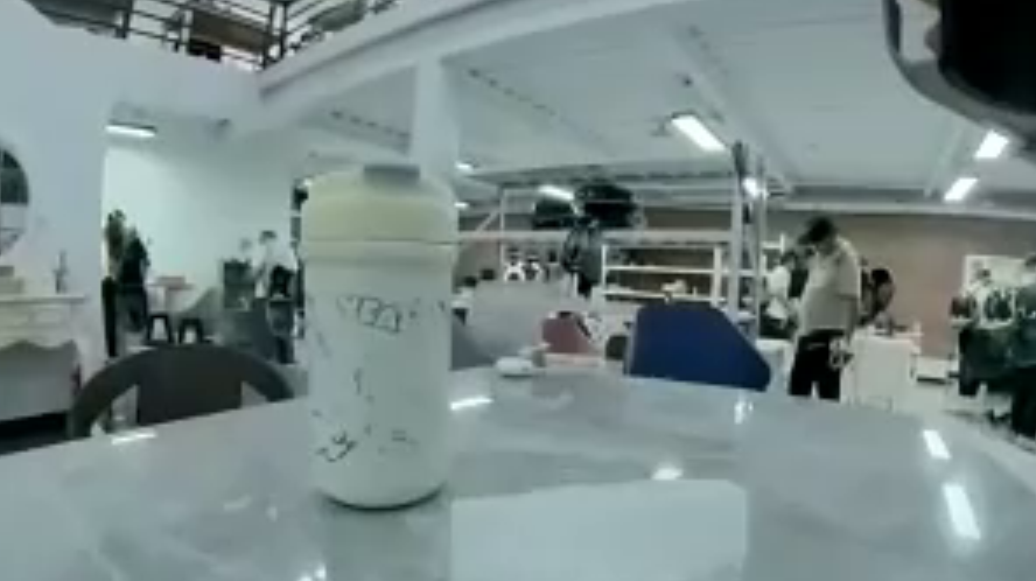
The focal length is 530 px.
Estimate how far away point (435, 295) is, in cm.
27.7
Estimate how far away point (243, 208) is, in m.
4.935
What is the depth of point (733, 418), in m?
0.563
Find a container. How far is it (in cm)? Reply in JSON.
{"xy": [372, 229], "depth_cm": 25.0}
